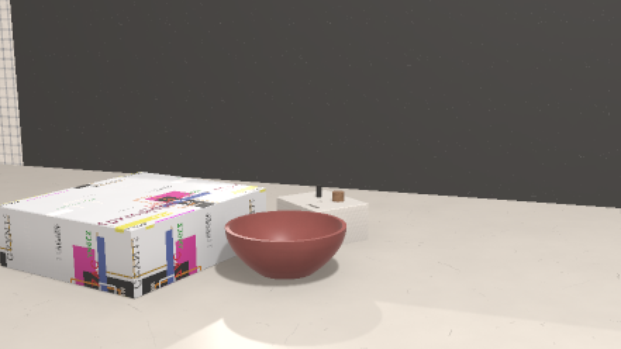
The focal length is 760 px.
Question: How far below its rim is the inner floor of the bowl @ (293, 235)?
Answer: about 1.5 in

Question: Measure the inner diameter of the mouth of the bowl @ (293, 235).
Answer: about 3.9 in

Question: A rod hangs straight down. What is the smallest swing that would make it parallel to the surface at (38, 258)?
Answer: about 0 deg

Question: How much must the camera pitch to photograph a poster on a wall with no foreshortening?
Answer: about 11 deg

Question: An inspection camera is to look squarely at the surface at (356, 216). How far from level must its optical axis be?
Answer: about 0 deg

